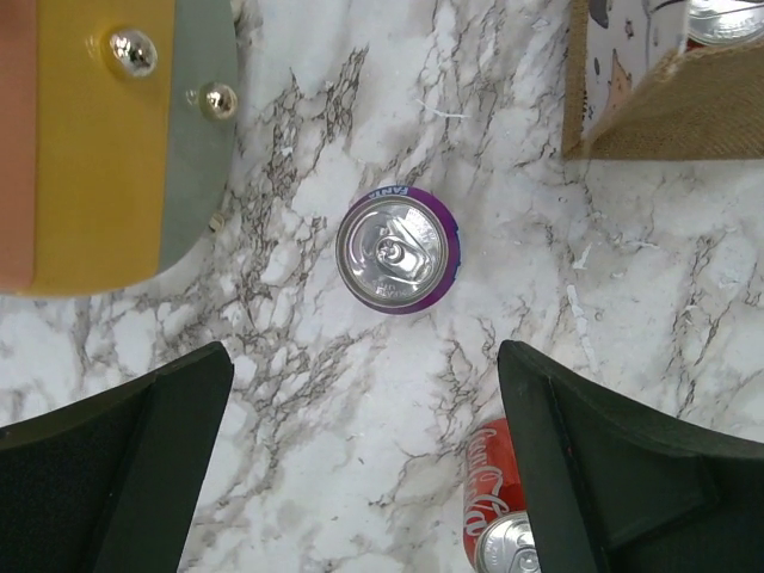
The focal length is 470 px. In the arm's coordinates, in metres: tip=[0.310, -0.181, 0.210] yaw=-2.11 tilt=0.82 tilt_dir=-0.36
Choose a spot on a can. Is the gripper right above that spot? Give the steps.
Can: pixel (399, 253)
Where the gripper would land: (403, 318)
Offset right in the picture ≈ -0.002 m
Offset up in the picture ≈ 0.032 m
Picture right, in the arm's axes = (cos(yaw), sin(yaw)) = (cos(-2.11), sin(-2.11)) = (-0.513, -0.858)
Picture up, in the arm's axes = (-sin(yaw), cos(yaw)) = (0.858, -0.513)
Move = offset right × picture right + offset up × picture up = -0.002 × (-0.513, -0.858) + 0.032 × (0.858, -0.513) = (0.028, -0.015) m
Goal = tip + move = (0.310, -0.181) + (0.028, -0.015) = (0.338, -0.196) m
Length of the move = √(0.028² + (-0.015)²) = 0.032 m
Lined up (within 0.02 m)? 0.032 ≥ 0.02, so no
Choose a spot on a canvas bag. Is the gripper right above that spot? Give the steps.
Canvas bag: pixel (696, 104)
Where the gripper would land: (403, 318)
Offset right in the picture ≈ 0.134 m
Offset up in the picture ≈ 0.100 m
Picture right, in the arm's axes = (cos(yaw), sin(yaw)) = (cos(-2.11), sin(-2.11)) = (-0.513, -0.858)
Picture up, in the arm's axes = (-sin(yaw), cos(yaw)) = (0.858, -0.513)
Move = offset right × picture right + offset up × picture up = 0.134 × (-0.513, -0.858) + 0.100 × (0.858, -0.513) = (0.017, -0.166) m
Goal = tip + move = (0.310, -0.181) + (0.017, -0.166) = (0.327, -0.347) m
Length of the move = √(0.017² + (-0.166)²) = 0.167 m
Lined up (within 0.02 m)? 0.167 ≥ 0.02, so no
